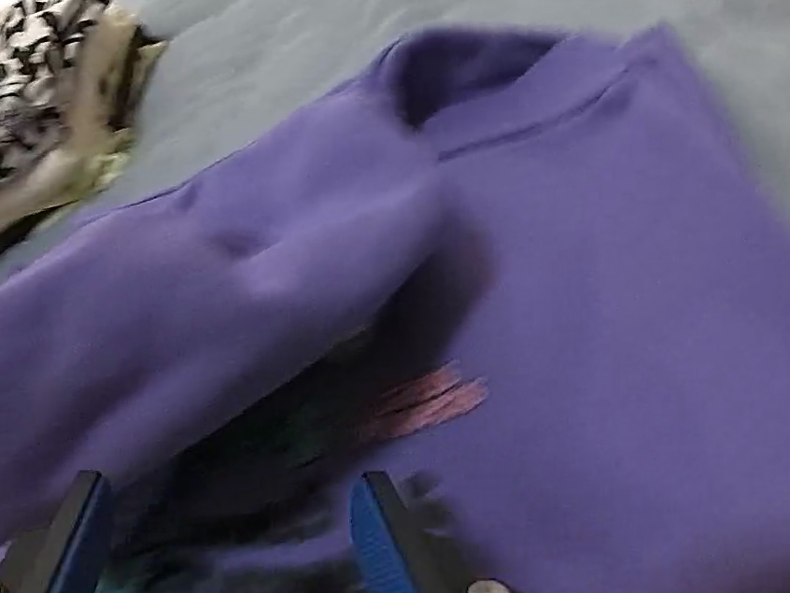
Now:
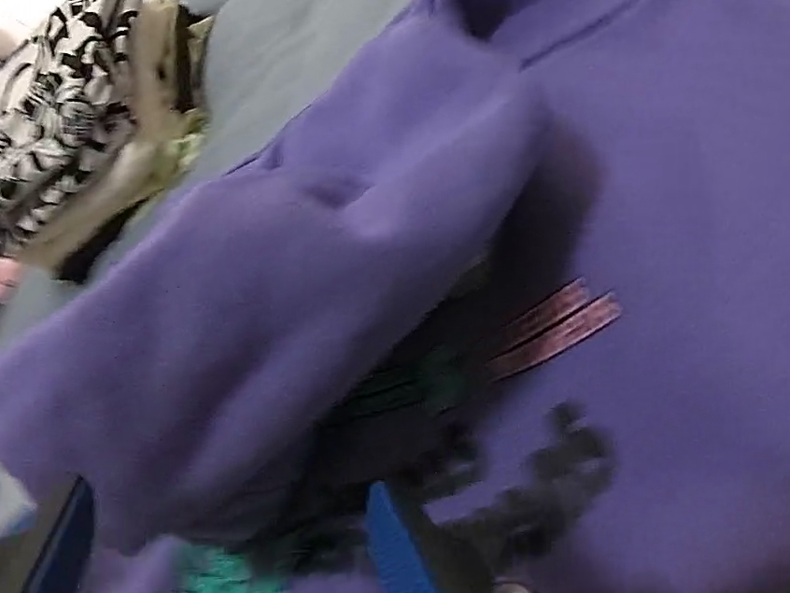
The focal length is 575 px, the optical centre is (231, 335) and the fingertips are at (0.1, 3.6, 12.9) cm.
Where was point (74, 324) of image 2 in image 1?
out of view
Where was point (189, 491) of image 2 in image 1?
[54, 496]
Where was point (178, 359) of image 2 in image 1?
[65, 371]
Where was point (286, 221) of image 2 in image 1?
[187, 263]
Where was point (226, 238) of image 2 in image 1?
[128, 268]
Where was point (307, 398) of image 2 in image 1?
[181, 427]
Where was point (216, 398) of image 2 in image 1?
[95, 413]
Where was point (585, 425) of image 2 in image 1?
[438, 497]
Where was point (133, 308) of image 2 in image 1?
[31, 317]
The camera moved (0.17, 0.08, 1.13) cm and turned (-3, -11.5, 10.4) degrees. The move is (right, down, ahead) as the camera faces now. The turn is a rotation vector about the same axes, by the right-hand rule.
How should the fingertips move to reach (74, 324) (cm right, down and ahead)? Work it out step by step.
Same point in image 1: out of view, so can't triangulate
Depth by eye ≈ 17.0 cm
Right of the camera ≈ -4.8 cm
Down from the camera ≈ -0.3 cm
From the fingertips = (right, down, depth) - fingertips = (-4.8, -0.3, 17.0) - (0.1, 3.6, 12.9) = (-4.9, -3.9, 4.1) cm
Would the fingertips close on that exact spot? no
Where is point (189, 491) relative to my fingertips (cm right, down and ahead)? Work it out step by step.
Same point in image 1: (54, 496)
Lens distortion: too large to triangulate
Depth by eye ≈ 18.5 cm
Right of the camera ≈ -1.4 cm
Down from the camera ≈ 5.2 cm
From the fingertips = (right, down, depth) - fingertips = (-1.4, 5.2, 18.5) - (0.1, 3.6, 12.9) = (-1.5, 1.6, 5.6) cm
Would the fingertips close on that exact spot? no
